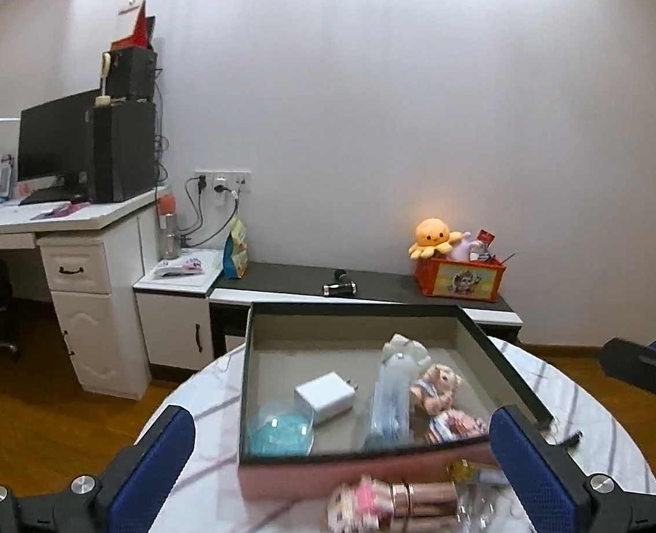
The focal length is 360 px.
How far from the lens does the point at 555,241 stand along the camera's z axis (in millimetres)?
1483

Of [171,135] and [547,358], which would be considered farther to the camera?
[547,358]

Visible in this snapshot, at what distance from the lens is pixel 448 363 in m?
0.43

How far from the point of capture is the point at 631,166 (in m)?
1.31

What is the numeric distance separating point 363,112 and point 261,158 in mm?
444

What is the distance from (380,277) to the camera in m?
1.49

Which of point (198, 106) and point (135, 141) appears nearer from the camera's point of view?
point (135, 141)

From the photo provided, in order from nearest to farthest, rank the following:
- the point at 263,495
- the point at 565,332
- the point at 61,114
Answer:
the point at 263,495 → the point at 61,114 → the point at 565,332

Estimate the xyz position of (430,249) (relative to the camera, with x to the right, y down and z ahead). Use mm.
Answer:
(386, -68, 1322)

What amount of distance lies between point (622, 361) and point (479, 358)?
0.987 ft

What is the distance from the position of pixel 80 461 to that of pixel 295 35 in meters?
1.75

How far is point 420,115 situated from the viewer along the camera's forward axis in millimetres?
1321

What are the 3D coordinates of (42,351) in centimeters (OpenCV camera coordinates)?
(-145.2, 37.5, 134.3)

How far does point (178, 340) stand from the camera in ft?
4.11

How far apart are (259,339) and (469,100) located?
1337 mm

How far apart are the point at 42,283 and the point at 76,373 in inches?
33.36

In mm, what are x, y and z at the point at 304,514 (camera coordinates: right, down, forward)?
(-19, 188, 226)

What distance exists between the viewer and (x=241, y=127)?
52.91 inches

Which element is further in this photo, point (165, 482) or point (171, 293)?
point (171, 293)

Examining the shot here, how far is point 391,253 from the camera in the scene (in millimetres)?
1521

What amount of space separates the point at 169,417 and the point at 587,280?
2040 mm

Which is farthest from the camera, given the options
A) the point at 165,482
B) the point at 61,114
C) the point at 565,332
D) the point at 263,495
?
the point at 565,332

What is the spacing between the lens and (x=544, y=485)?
0.06m
